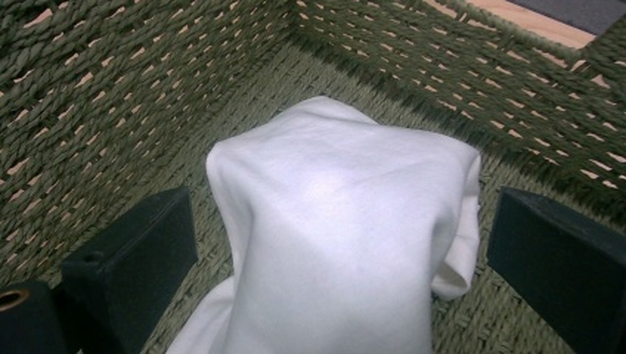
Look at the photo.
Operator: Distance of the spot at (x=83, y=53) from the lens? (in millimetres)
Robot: 127 mm
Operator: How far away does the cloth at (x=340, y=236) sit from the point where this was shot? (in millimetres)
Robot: 102 mm
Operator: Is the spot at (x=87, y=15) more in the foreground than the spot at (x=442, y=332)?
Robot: yes
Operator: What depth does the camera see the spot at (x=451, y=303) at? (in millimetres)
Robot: 164 mm
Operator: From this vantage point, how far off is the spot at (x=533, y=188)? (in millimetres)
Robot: 189 mm
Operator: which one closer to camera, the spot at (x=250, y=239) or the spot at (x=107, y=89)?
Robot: the spot at (x=250, y=239)
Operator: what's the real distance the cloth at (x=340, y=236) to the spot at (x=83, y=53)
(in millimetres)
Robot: 124 mm
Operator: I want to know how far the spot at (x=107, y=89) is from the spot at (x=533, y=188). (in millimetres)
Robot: 233 mm
